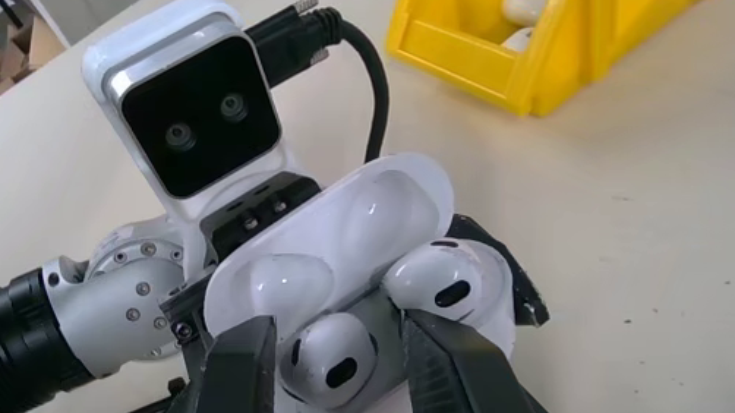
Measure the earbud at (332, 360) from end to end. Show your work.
Actual size ≈ 1.9 cm
Edges: (287, 390), (369, 336)
Size in the image = √((369 − 287)² + (390 − 336)²) = 98 px
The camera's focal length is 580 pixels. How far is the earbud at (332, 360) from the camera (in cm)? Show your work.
Depth = focal length × actual size ÷ size in the image = 580 × 1.9 ÷ 98 = 11.2 cm
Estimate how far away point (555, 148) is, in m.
0.298
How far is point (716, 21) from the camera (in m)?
0.309
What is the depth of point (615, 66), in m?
0.317
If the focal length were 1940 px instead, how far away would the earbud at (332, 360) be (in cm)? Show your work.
Depth = focal length × actual size ÷ size in the image = 1940 × 1.9 ÷ 98 = 37.6 cm
